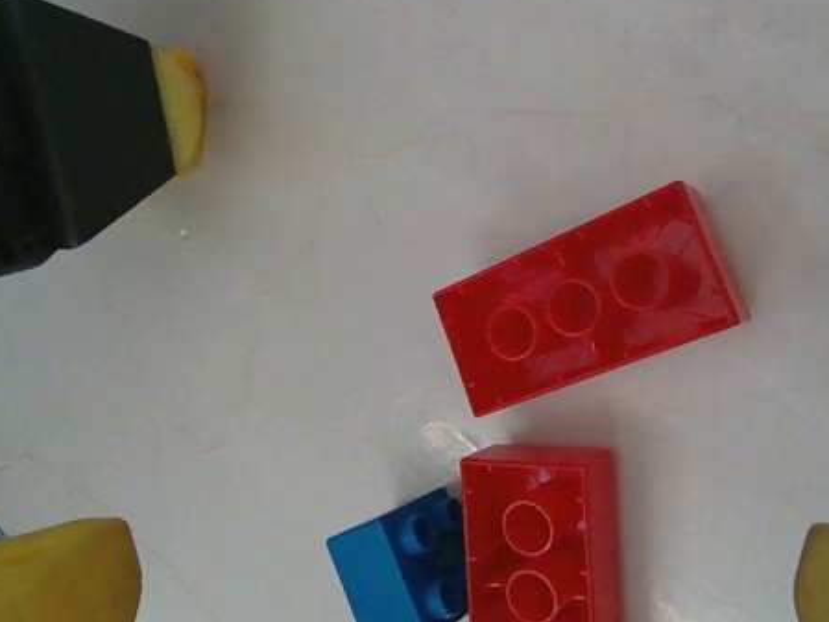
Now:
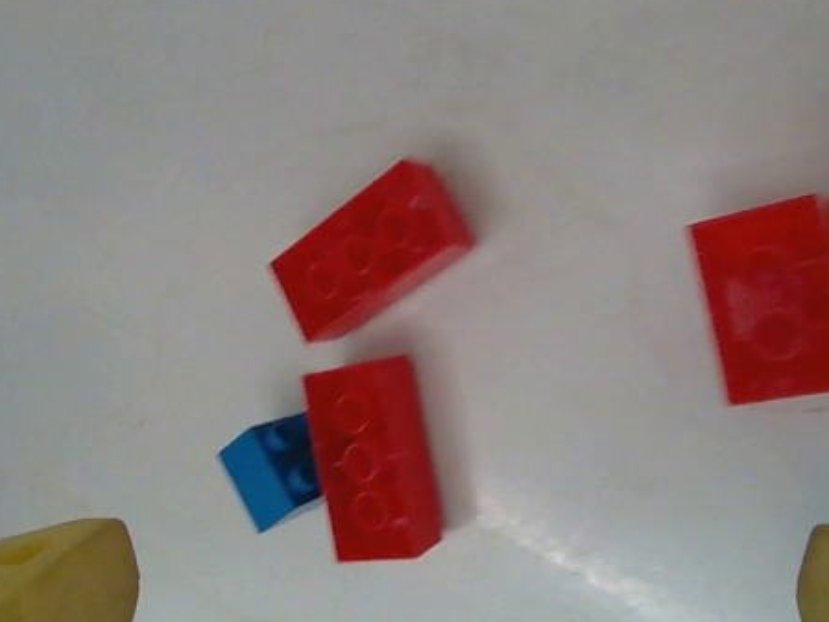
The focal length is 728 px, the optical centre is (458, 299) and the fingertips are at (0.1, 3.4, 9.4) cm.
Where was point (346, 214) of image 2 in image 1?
[569, 243]
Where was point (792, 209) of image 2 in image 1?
out of view
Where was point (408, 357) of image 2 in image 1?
[615, 453]
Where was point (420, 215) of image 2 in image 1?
[679, 268]
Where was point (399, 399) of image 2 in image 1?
[598, 518]
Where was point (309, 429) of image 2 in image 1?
[464, 533]
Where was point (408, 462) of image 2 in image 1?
[600, 610]
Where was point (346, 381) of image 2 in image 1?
[525, 477]
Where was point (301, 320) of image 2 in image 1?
[473, 383]
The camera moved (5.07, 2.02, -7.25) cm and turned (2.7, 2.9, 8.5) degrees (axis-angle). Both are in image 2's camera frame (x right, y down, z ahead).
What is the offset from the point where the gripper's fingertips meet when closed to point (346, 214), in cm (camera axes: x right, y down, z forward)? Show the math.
In image 1: (569, 243)
Lens distortion: small
Corrected for the turn = (569, 243) rotated by (-2.7, -2.9, -8.5) degrees = (525, 265)
Parallax in x = 525 - 346 = 179 px
Pixels from centre = 525 - 458 = 67 px
Depth = (focal length * move right - pixels from centre * move ahead) / parallax = (728 * 5.07 - 67 * (-7.25)) / 179 = (3690.96 - (-485.75)) / 179 = 4176.71 / 179 = 23.3 cm
Right of the camera = (x - centre x) * depth / focal length = (346 - 458) * 23.3 / 728 = -3.6 cm
Down from the camera = (y - centre y) * depth / focal length = (214 - 299) * 23.3 / 728 = -2.7 cm
From the fingertips = (right, down, depth) - fingertips = (-3.6, -2.7, 23.3) - (0.1, 3.4, 9.4) = (-3.7, -6.1, 13.9) cm
Between the fingers? no
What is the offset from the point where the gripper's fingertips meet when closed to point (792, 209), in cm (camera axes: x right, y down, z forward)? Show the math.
In image 1: out of view, so can't triangulate
Depth by eye: about 17.6 cm
Right of the camera = (x - centre x) * depth / focal length = (792 - 458) * 17.6 / 728 = 8.1 cm
Down from the camera = (y - centre y) * depth / focal length = (209 - 299) * 17.6 / 728 = -2.2 cm
From the fingertips = (right, down, depth) - fingertips = (8.1, -2.2, 17.6) - (0.1, 3.4, 9.4) = (8.0, -5.6, 8.2) cm
Between the fingers? no
